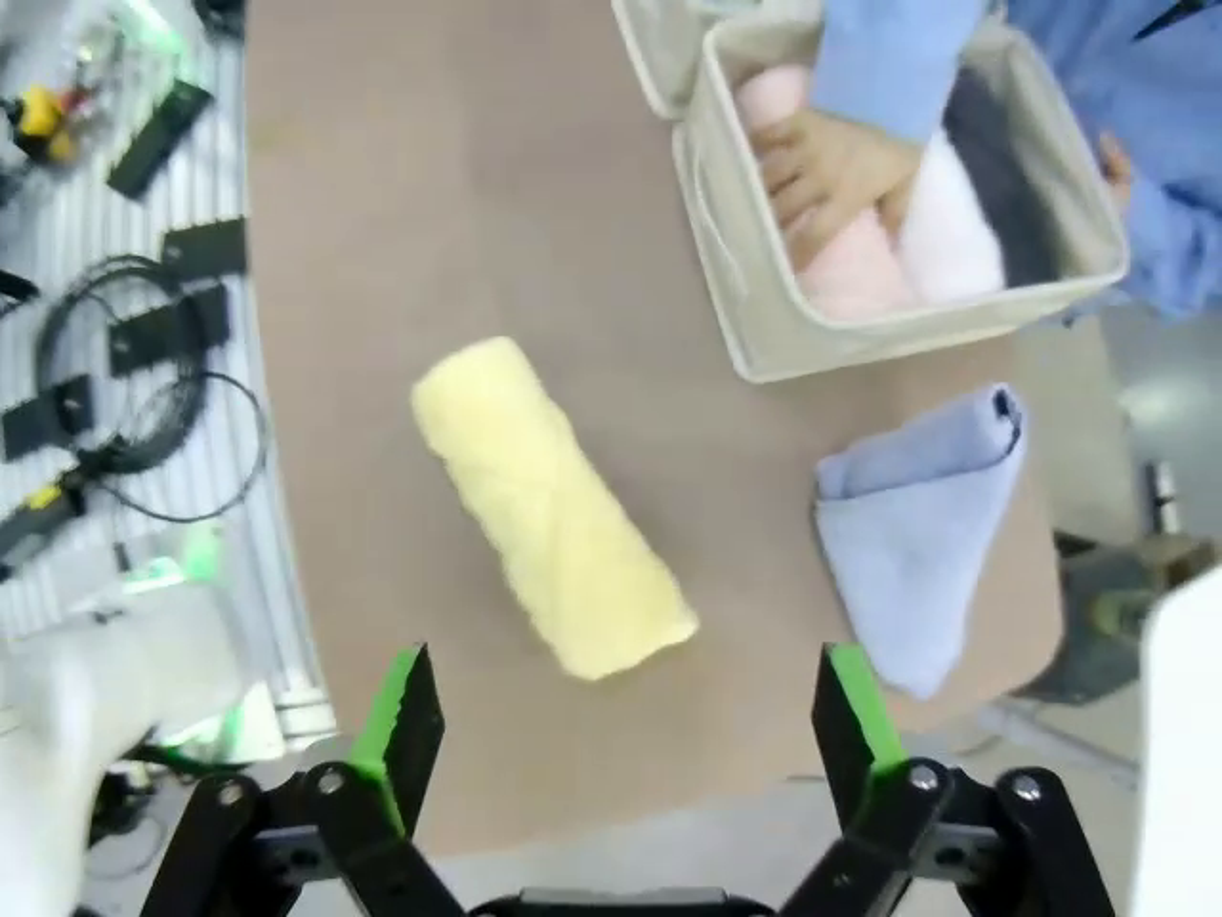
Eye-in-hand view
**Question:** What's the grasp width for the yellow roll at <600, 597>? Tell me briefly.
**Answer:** The yellow roll at <600, 597> measures 7.8 cm across.

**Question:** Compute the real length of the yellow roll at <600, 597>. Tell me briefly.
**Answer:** The longest measurement of the yellow roll at <600, 597> is around 21.5 cm.

